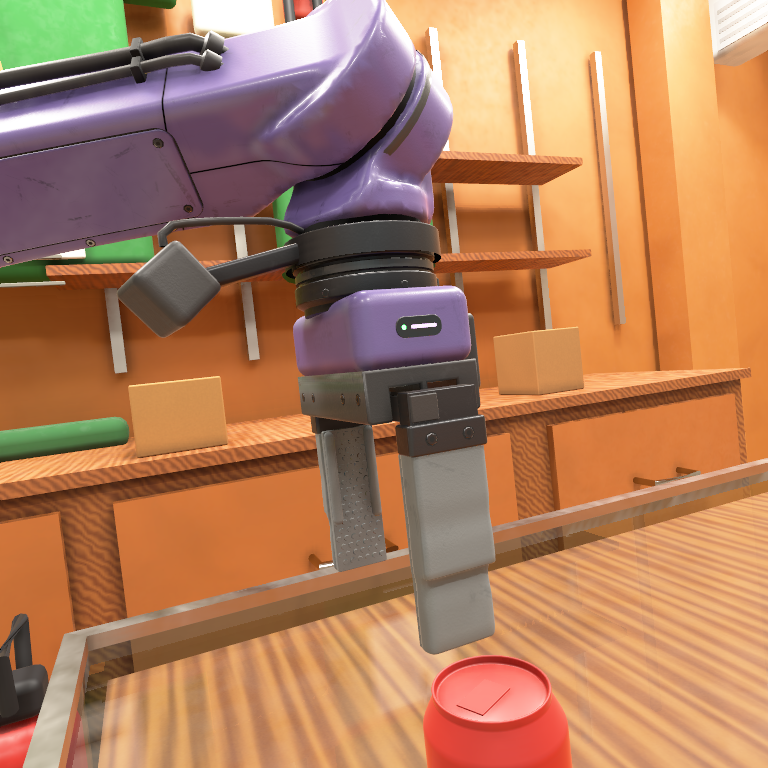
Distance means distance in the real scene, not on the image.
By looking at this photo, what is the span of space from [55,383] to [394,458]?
1.29 meters

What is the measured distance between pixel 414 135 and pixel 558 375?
184.3 cm

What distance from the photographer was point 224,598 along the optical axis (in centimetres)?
68.2

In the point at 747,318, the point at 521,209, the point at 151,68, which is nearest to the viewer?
the point at 151,68

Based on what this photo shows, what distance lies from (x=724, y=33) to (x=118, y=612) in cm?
380.2

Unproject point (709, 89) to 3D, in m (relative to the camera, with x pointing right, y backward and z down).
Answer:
(1.692, -2.988, -1.531)

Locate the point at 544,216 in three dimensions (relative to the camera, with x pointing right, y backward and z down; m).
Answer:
(0.803, -2.877, -0.838)

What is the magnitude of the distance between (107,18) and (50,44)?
19.6cm

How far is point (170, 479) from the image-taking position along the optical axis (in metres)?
1.39

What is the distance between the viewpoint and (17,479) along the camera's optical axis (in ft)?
4.16

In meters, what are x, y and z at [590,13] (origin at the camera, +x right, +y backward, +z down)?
(1.079, -3.004, -1.936)

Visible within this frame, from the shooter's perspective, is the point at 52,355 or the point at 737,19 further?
the point at 737,19

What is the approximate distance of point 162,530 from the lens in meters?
1.35

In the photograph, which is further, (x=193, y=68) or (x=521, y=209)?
(x=521, y=209)

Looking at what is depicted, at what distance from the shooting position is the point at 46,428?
68.31 inches

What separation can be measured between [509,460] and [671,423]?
680 millimetres

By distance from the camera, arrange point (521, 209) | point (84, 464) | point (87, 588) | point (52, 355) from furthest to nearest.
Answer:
point (521, 209) → point (52, 355) → point (84, 464) → point (87, 588)

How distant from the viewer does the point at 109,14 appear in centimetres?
180.8

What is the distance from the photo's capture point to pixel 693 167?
2.94 m

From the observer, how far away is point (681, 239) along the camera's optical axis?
2901 millimetres

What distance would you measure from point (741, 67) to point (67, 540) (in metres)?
4.24

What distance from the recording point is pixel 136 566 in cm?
132.8

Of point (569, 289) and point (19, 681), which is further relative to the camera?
point (569, 289)
